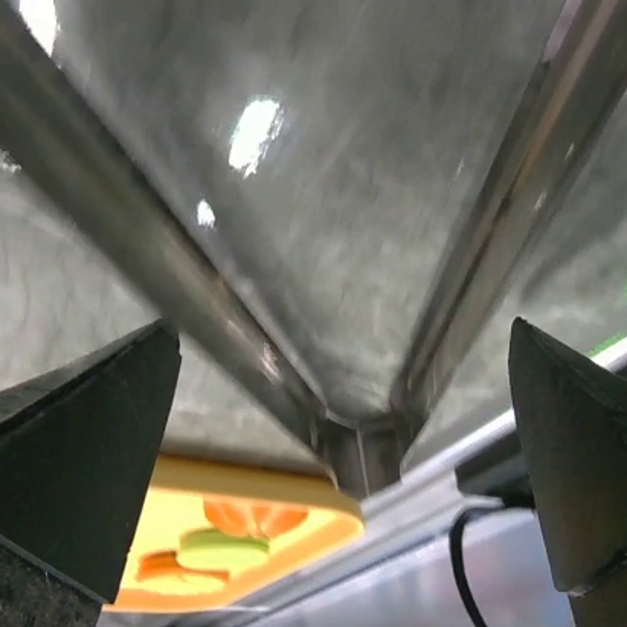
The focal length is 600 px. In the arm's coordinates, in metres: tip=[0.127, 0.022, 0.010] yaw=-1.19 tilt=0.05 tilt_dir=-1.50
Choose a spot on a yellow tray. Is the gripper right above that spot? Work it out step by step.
Yellow tray: pixel (298, 517)
Going straight down, the gripper lands at: (340, 320)
Error right in the image: about -0.022 m
Error up in the image: about -0.127 m
Image right, in the arm's axes = (cos(yaw), sin(yaw)) = (cos(-1.19), sin(-1.19)) = (0.372, -0.928)
Image up, in the arm's axes = (-sin(yaw), cos(yaw)) = (0.928, 0.372)
Move = error right * image right + error up * image up = -0.022 * (0.372, -0.928) + (-0.127) * (0.928, 0.372) = (-0.126, -0.027) m
Target = tip + move = (0.127, 0.022) + (-0.126, -0.027) = (0.001, -0.005) m
Length of the move = sqrt((-0.126)^2 + (-0.027)^2) = 0.129 m
Lined up (within 0.02 m)? 0.129 >= 0.02, so no
